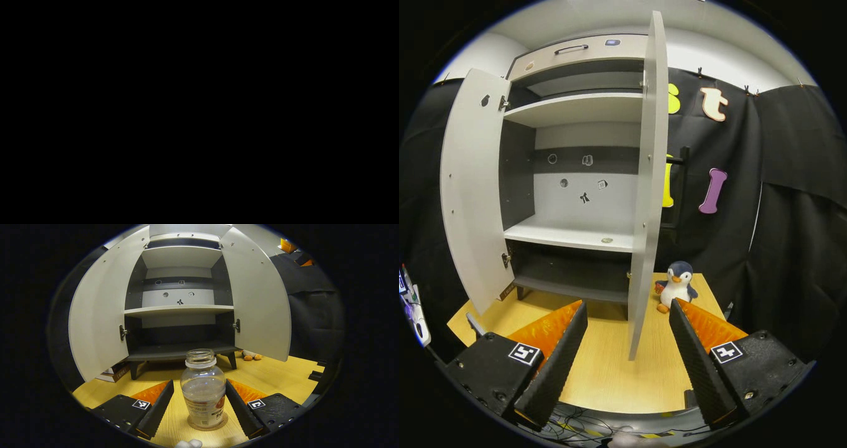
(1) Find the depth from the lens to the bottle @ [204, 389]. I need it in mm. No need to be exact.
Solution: The camera is 106 millimeters from the bottle @ [204, 389].
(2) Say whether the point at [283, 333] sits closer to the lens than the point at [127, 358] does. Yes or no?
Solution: yes
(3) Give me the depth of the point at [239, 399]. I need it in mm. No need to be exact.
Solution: It's roughly 84 millimeters from the lens.
